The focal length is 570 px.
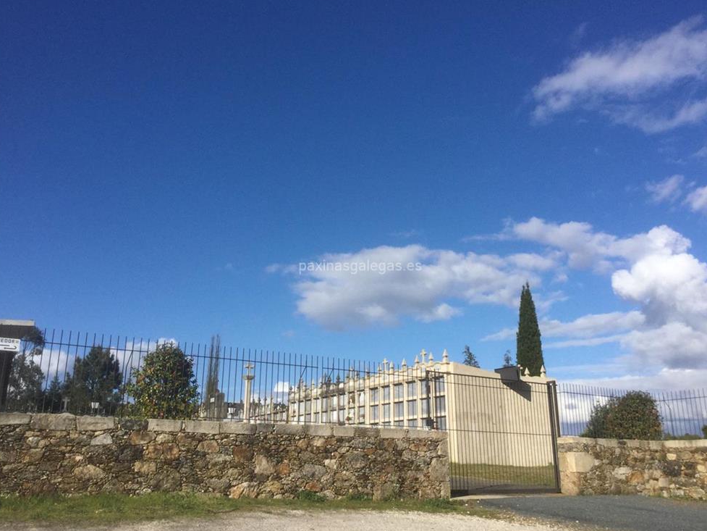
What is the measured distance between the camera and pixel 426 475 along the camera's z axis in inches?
430

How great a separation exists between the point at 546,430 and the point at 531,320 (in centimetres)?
1249

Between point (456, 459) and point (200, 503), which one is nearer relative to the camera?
point (200, 503)

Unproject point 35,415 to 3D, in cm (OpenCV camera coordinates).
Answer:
(-443, 210, 796)

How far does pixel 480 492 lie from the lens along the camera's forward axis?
11963 mm

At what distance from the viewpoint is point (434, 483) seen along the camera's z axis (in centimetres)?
1098

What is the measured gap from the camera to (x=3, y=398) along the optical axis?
8.46 meters

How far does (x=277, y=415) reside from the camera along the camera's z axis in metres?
10.9

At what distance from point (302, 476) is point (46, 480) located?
12.8 feet

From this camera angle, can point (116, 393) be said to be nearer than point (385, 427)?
Yes

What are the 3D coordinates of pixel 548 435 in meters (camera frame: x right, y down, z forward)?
(4.59, 3.99, 13.25)

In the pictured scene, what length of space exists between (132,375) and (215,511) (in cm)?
270

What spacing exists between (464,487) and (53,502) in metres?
8.67

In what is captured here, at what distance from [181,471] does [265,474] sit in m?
1.39

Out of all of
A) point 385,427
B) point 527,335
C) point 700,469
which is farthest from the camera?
point 527,335

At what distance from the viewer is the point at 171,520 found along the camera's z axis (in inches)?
285

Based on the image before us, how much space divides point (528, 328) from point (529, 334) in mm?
319

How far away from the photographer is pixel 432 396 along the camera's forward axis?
17.3 meters

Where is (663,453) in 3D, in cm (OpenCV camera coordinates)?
(758, 459, 1376)

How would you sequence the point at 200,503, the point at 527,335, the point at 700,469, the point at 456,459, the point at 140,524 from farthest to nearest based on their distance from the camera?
the point at 527,335 > the point at 456,459 > the point at 700,469 > the point at 200,503 > the point at 140,524

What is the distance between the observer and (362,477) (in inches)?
404

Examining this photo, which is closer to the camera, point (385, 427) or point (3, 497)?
point (3, 497)

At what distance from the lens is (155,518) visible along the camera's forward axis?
7.31m
